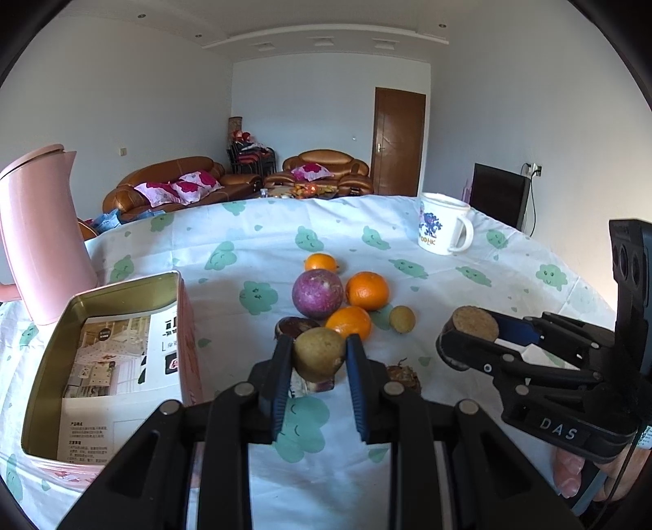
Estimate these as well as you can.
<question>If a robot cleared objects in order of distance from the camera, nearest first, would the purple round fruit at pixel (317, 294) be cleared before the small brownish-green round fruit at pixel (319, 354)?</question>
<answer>no</answer>
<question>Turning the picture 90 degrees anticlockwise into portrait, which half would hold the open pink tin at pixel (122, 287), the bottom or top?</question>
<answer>bottom</answer>
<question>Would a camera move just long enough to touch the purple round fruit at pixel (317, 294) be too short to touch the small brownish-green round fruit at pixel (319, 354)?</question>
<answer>no</answer>
